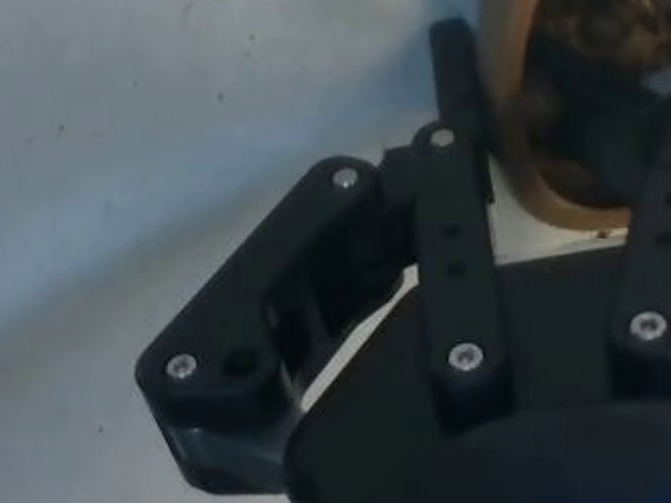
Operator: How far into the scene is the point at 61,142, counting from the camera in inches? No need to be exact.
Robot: 11 in
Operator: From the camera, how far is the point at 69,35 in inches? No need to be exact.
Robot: 10 in
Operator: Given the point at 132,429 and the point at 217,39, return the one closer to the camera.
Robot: The point at 217,39
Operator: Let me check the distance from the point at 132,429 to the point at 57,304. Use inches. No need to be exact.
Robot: 2 in
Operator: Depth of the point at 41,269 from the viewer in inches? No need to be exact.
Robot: 12 in
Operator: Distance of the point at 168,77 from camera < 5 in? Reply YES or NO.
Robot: NO
